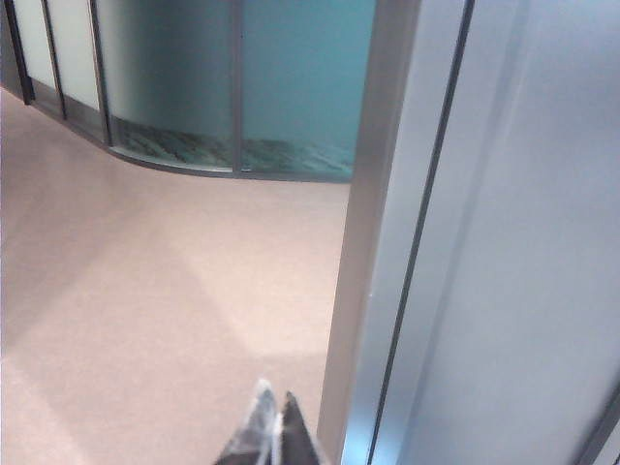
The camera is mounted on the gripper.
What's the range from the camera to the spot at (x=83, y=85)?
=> ~2362 millimetres
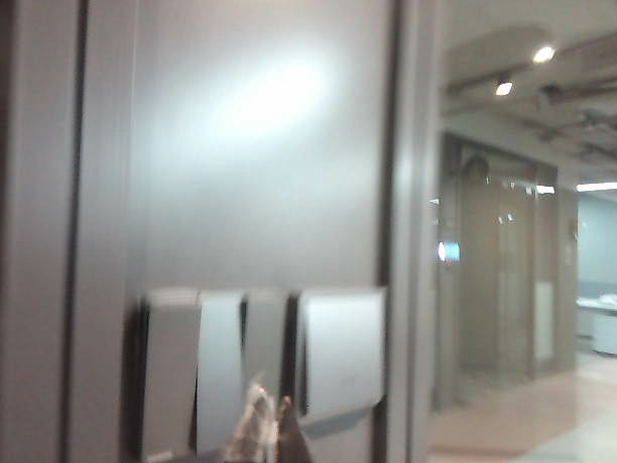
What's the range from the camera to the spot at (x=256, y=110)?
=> ~286 millimetres
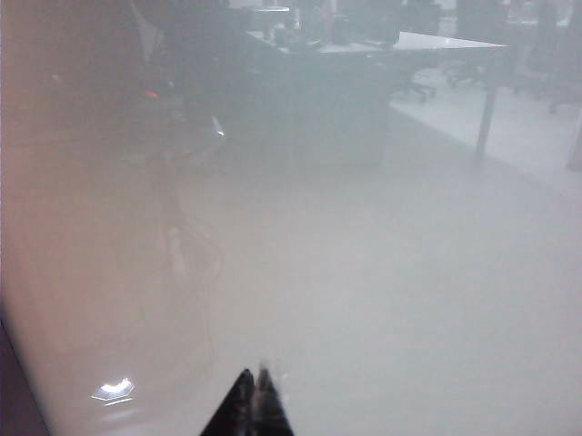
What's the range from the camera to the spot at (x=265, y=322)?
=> ~313 millimetres
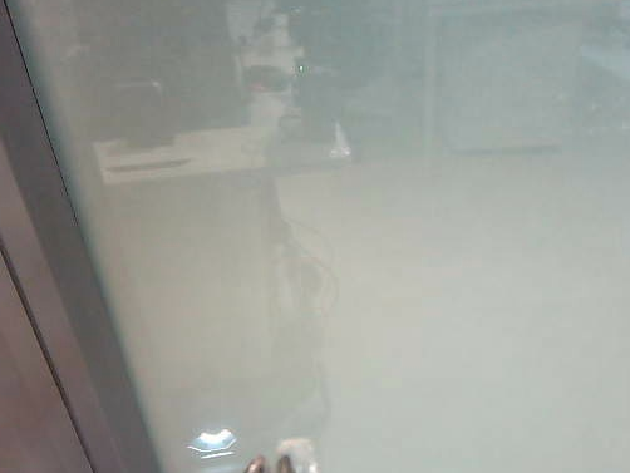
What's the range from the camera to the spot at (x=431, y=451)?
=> ~412 millimetres
